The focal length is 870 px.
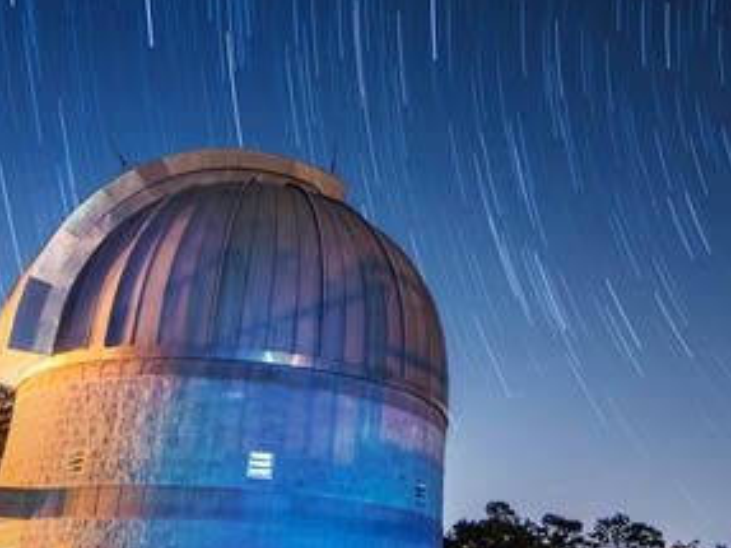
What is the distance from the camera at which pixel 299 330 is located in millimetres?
16573

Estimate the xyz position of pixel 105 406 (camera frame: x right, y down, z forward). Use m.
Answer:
(-4.58, 2.35, 16.46)

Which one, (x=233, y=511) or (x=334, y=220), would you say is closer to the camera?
(x=233, y=511)

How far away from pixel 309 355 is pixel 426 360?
3154mm

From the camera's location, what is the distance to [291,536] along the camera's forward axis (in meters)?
15.6

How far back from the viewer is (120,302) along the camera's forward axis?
56.3 ft

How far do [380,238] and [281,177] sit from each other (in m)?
3.16

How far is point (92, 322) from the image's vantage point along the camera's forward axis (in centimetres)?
1737

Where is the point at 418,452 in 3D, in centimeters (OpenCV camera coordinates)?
(111, 357, 1768)

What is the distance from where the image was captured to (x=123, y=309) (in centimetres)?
1703

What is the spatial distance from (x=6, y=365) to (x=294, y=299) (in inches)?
258

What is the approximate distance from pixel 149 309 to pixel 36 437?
3155mm

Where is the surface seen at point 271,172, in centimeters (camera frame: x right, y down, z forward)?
(-223, -247, 2122)

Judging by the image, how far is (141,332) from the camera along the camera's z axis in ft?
54.7

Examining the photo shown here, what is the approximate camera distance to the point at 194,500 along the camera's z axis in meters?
15.5

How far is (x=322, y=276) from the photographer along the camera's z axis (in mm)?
17260

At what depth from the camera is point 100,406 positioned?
16.5m

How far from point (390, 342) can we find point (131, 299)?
4997 millimetres

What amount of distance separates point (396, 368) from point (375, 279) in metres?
1.91
